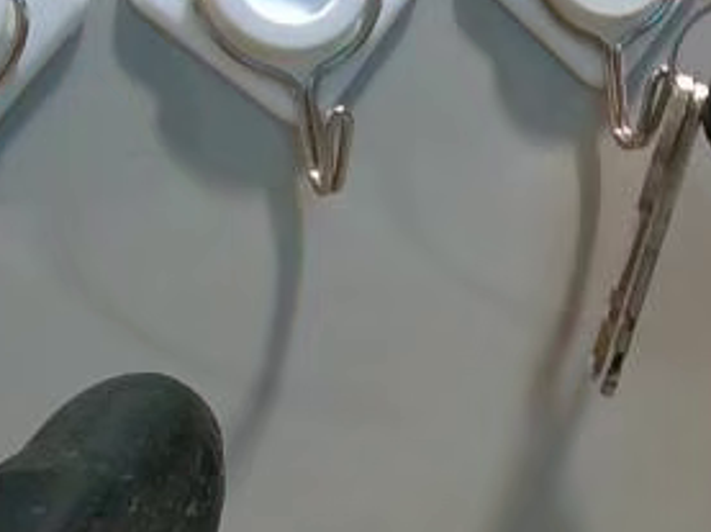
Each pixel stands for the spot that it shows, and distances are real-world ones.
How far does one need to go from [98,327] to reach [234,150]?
3.7 centimetres

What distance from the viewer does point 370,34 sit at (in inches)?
7.17

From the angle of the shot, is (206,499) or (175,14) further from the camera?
(175,14)

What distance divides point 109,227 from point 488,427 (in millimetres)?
79

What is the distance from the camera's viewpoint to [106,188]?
0.178m

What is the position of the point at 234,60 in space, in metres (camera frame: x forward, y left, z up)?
(0.176, 0.019, 0.033)

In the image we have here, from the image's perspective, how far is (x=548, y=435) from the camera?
7.98 inches

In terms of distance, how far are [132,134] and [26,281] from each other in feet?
0.096

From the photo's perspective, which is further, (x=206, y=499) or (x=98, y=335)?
(x=98, y=335)

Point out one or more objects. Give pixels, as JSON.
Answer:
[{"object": "slim silver key", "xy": [642, 240]}]

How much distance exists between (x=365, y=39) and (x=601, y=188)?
0.054 m

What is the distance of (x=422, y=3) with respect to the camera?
188 mm

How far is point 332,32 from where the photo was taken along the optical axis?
0.176 meters

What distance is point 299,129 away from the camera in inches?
7.22

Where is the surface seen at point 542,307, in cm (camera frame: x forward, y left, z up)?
(20.0, -3.6, -0.8)

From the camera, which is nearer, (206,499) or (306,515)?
(206,499)

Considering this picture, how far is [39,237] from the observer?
0.577ft

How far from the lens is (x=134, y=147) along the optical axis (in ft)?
0.584
